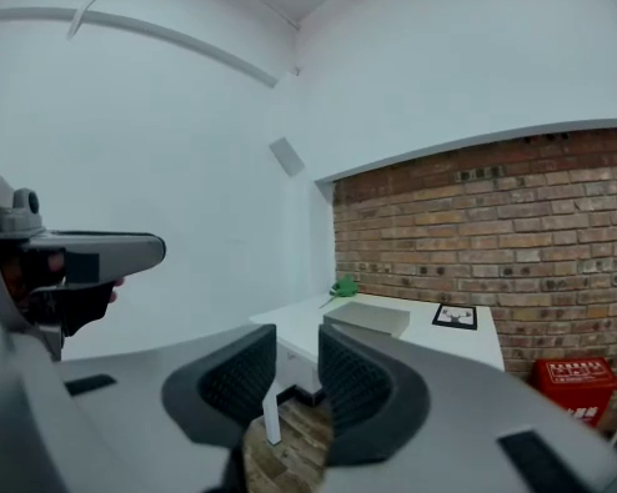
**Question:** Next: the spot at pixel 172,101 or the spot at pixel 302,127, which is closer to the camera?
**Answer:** The spot at pixel 172,101 sits closer.

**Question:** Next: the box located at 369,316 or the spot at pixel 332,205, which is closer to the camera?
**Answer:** The box located at 369,316 sits closer.

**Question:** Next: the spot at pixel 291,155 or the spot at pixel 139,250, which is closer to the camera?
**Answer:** The spot at pixel 139,250 sits closer.

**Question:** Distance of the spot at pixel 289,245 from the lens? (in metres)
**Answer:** 1.104 m.

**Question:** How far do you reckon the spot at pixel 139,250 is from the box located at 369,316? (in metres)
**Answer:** Looks like 0.626 m.

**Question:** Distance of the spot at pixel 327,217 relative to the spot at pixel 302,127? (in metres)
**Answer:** Just about 0.578 m.

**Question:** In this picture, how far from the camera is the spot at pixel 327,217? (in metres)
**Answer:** Somewhere near 1.141 m.

